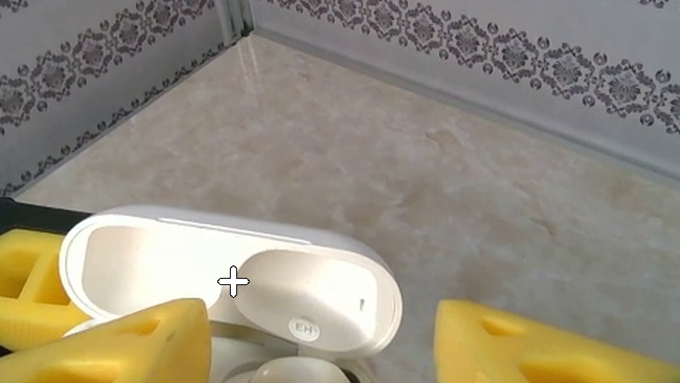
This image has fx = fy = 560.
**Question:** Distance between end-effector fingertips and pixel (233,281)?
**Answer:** 0.017 meters

